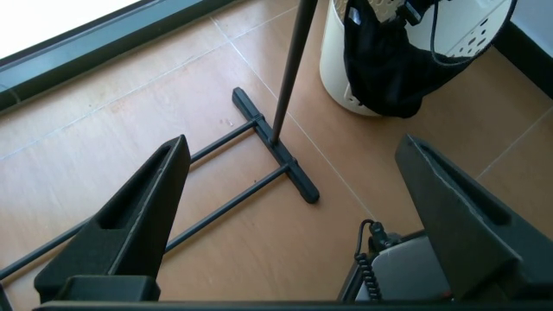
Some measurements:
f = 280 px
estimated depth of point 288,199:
79.4 centimetres
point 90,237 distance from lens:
12.4 centimetres
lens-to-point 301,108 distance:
89.9 centimetres
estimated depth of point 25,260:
68.7 centimetres
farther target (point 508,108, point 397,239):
Point 508,108
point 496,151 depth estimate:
89.0 centimetres
